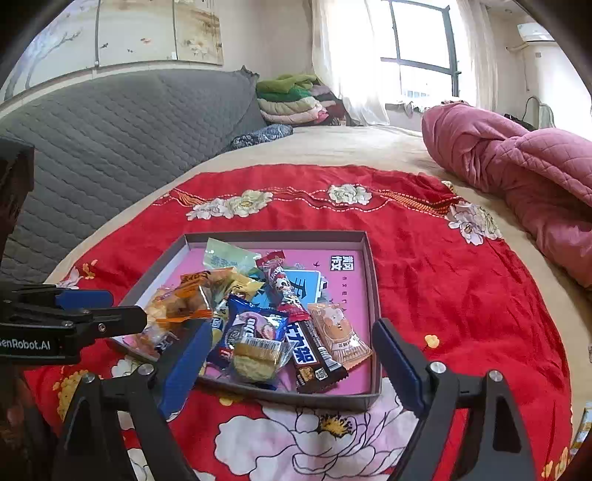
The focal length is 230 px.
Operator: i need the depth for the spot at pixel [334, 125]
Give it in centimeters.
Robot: Roughly 167 centimeters.
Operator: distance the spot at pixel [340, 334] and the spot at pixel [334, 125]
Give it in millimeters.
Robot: approx 1928 millimeters
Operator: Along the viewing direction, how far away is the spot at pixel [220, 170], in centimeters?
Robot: 75 centimeters.
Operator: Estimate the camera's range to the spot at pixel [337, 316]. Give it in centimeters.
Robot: 20 centimeters, roughly.
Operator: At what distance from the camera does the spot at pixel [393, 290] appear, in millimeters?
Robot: Around 250 millimeters.
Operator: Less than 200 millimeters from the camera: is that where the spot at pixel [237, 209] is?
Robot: no
